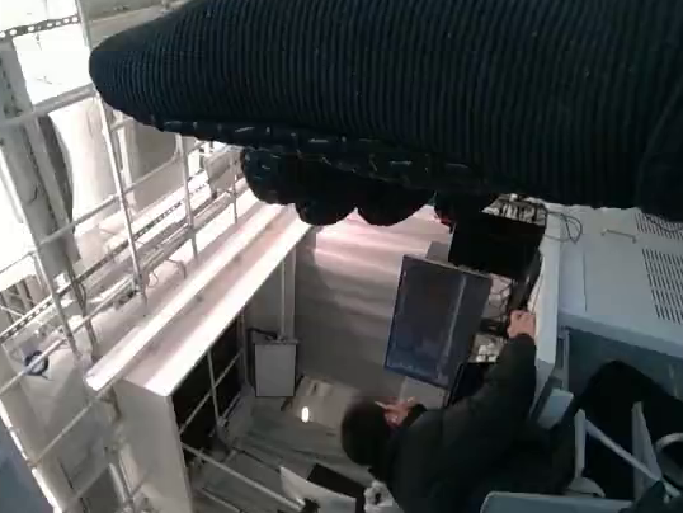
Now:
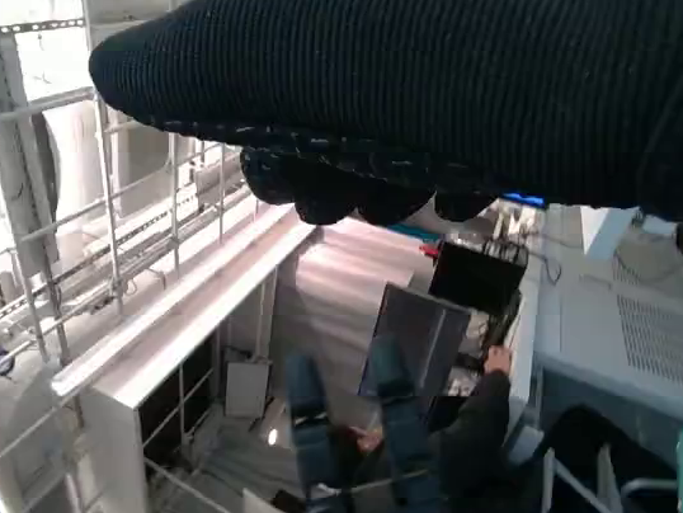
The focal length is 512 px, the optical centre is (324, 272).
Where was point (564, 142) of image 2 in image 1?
on the gripper
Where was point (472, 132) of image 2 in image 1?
on the gripper
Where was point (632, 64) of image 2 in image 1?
on the gripper
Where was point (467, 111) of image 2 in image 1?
on the gripper
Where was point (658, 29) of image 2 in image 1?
on the gripper
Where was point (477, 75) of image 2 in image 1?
on the gripper
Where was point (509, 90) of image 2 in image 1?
on the gripper
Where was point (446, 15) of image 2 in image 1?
on the gripper
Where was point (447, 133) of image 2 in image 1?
on the gripper
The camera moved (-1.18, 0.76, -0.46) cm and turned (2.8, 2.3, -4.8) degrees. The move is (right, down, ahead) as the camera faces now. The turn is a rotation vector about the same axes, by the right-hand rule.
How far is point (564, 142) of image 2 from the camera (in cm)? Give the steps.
Same point in image 1: it moves with the camera, so can't triangulate
Depth by eye ≈ 5.7 cm
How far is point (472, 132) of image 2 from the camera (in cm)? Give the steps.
Same point in image 1: it moves with the camera, so can't triangulate
Depth by eye ≈ 6.0 cm
